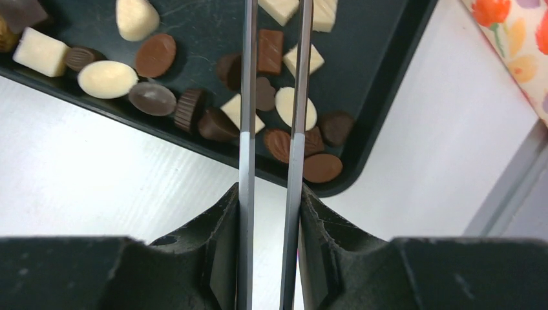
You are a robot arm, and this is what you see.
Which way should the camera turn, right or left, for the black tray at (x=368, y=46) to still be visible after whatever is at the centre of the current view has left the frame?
right
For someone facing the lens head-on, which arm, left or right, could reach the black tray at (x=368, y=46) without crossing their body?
left
